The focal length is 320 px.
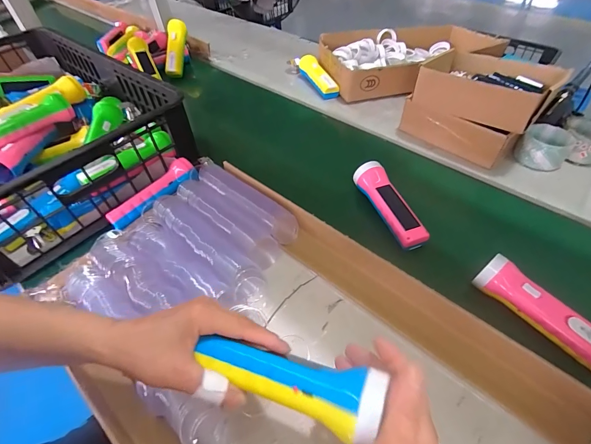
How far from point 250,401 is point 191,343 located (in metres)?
0.147

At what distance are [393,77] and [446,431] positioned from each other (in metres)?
0.671

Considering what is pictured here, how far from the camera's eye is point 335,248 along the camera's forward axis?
0.449 meters

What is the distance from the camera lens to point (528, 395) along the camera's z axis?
32.7 centimetres

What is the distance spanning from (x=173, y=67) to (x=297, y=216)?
0.634 m

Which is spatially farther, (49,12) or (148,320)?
(49,12)

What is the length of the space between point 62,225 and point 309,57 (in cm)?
67.1

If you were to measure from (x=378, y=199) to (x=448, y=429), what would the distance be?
31.2 cm

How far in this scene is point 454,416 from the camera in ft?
1.093

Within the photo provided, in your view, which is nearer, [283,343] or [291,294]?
[283,343]

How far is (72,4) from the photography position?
127.3cm

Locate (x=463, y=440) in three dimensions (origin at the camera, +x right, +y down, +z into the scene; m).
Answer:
(0.170, 0.221, 0.318)

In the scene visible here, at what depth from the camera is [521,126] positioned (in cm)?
51.6

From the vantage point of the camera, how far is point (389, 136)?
69.0 cm

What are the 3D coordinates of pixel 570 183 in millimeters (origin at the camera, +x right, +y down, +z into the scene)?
(486, -68, 556)

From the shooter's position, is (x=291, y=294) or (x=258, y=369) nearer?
(x=258, y=369)

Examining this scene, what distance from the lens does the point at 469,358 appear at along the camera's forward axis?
36.2 cm

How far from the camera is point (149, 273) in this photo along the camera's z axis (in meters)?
0.435

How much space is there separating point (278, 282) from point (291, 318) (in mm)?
55

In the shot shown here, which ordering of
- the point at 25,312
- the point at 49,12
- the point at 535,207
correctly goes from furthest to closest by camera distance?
the point at 49,12
the point at 535,207
the point at 25,312

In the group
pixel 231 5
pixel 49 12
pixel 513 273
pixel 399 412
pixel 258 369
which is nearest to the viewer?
pixel 399 412

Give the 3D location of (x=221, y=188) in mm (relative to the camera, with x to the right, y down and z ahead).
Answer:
(-122, -56, 533)

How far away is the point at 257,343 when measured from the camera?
10.15 inches
